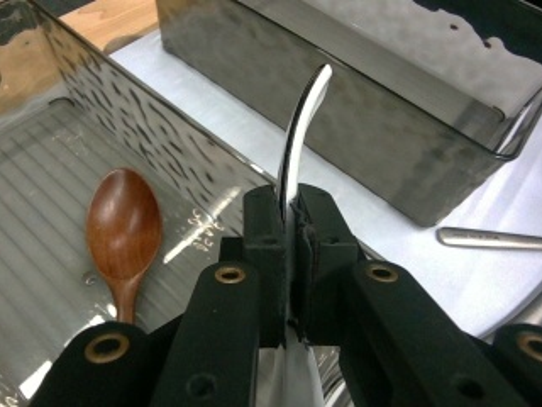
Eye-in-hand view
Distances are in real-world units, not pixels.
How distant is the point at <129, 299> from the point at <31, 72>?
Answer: 0.166 meters
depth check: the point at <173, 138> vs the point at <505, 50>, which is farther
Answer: the point at <505, 50>
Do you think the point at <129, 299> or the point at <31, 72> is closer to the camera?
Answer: the point at <129, 299>
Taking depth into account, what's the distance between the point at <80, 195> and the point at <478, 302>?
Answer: 0.252 meters
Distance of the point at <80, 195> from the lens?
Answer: 0.223 meters
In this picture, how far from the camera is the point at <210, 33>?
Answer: 0.254 meters
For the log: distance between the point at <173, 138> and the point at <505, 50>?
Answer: 0.259 meters
